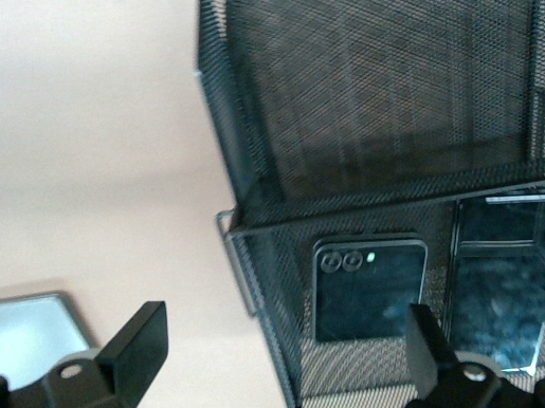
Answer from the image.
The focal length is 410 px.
the square black flip phone width estimate	7.1 centimetres
depth of the long black slab	26.8 centimetres
lens-to-square black flip phone distance	26.6 centimetres
